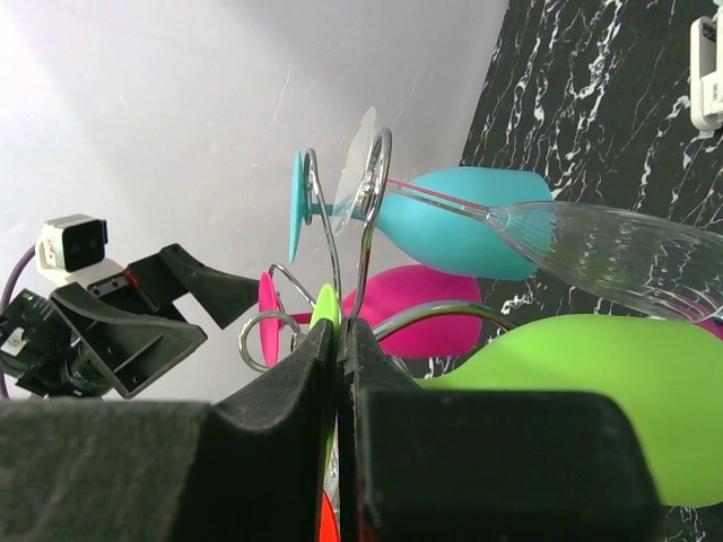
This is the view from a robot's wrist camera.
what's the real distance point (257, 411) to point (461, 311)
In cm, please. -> Around 20.4 centimeters, point to point.
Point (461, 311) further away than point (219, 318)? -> no
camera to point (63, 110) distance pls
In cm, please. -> It's about 63.2 centimeters away.
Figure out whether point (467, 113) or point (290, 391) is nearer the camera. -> It's point (290, 391).
